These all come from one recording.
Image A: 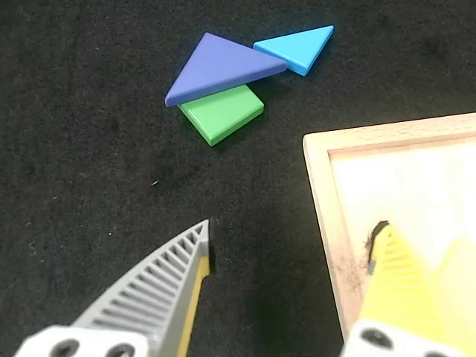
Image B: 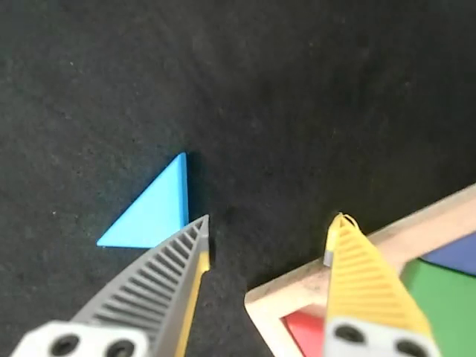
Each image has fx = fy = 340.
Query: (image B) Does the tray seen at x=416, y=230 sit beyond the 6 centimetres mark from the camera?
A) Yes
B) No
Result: A) Yes
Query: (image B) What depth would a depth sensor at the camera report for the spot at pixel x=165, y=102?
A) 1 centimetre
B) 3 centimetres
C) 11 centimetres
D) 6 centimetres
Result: C) 11 centimetres
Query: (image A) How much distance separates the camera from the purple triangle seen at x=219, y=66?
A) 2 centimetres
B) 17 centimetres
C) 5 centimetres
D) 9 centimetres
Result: B) 17 centimetres
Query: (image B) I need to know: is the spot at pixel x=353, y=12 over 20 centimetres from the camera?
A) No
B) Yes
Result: A) No
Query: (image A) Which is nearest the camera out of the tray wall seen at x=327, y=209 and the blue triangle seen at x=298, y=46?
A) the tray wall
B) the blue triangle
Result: A) the tray wall
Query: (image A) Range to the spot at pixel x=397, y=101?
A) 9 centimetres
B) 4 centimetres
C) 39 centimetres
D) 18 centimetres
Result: D) 18 centimetres
